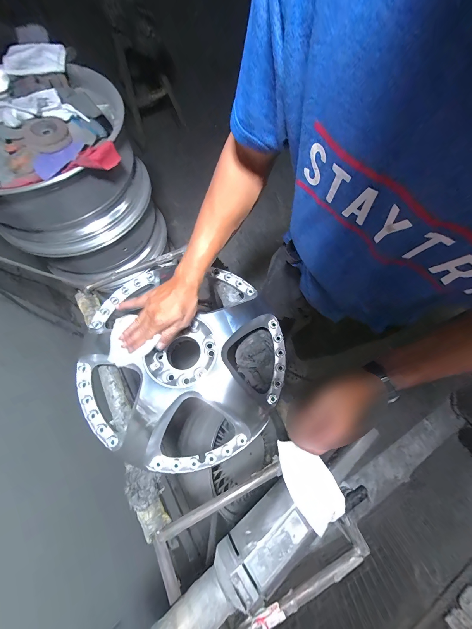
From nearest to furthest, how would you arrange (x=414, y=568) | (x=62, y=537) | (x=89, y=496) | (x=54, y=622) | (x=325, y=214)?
(x=325, y=214) < (x=54, y=622) < (x=62, y=537) < (x=89, y=496) < (x=414, y=568)

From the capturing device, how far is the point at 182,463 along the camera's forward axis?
421 mm

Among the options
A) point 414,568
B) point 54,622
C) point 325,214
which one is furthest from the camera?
point 414,568

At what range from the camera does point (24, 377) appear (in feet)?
2.06

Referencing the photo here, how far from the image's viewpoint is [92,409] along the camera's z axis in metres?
0.44

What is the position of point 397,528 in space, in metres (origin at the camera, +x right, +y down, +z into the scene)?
(0.733, 0.972, 1.059)

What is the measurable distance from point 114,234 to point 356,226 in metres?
0.67

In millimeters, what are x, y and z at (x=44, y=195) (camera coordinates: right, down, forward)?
(-435, -270, 531)

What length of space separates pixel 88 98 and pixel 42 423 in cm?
87.0

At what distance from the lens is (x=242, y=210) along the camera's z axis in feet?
1.29

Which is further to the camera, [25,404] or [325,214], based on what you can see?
[25,404]

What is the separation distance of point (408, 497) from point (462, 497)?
0.686 feet

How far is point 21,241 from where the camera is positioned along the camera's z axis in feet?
2.13

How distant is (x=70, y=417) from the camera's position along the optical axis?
2.239 ft

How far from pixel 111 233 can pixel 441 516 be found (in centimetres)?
173.2

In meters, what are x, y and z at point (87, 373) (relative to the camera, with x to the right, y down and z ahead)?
(-0.298, 0.118, 0.469)

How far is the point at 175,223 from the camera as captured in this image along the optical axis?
1.38 m

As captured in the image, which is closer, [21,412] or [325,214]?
[325,214]

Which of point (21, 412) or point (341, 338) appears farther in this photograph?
point (341, 338)

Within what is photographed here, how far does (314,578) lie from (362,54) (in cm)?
66.3

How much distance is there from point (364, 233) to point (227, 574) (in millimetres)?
497

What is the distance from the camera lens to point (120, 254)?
2.578ft

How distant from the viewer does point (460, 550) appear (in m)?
0.96
